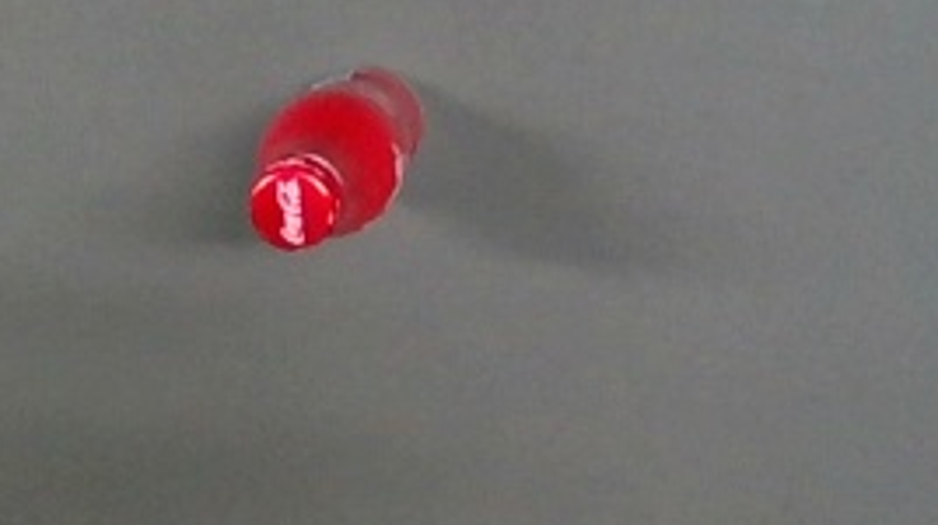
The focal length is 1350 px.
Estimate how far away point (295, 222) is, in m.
0.423
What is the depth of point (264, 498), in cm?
62.7
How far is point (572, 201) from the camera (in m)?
0.591
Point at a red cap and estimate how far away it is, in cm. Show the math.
Position in the image: (299, 194)
Opposite edges: (297, 159), (297, 250)
Apparent size = 250 − 159 = 91 px
Real size ≈ 2.9 cm
Depth = focal length × real size ÷ apparent size = 1350 × 2.9 ÷ 91 = 43.0 cm
